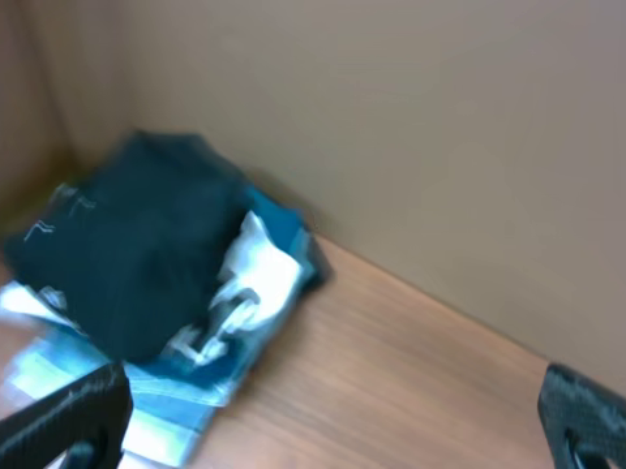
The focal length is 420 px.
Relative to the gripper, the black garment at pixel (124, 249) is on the left.
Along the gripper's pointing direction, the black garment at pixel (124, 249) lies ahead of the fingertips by 24.1cm.
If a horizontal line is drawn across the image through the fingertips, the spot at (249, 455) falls below it.
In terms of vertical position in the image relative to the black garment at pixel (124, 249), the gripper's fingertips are further down.
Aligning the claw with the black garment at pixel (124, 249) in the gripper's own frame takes 18.0cm to the left and 9.4cm down.
